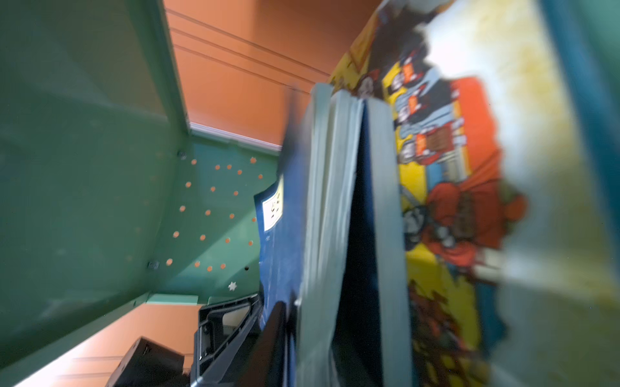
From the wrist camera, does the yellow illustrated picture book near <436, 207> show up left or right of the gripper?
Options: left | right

right

